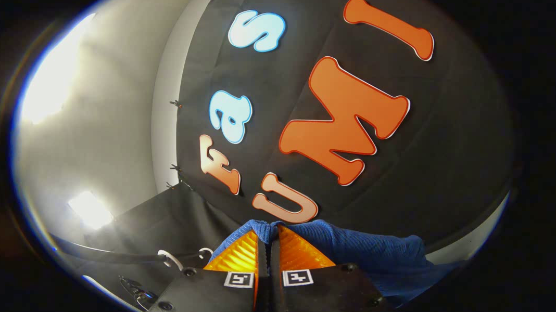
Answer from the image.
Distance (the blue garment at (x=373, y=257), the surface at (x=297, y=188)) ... 21.3 inches.
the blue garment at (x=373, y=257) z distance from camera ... 4.4 inches.
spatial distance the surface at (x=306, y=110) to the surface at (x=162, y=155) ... 51.9 inches.
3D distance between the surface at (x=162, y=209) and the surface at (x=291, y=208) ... 36.1 inches.
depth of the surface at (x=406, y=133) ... 15.2 inches.
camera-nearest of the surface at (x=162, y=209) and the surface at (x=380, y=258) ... The surface at (x=380, y=258).
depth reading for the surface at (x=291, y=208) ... 28.4 inches.
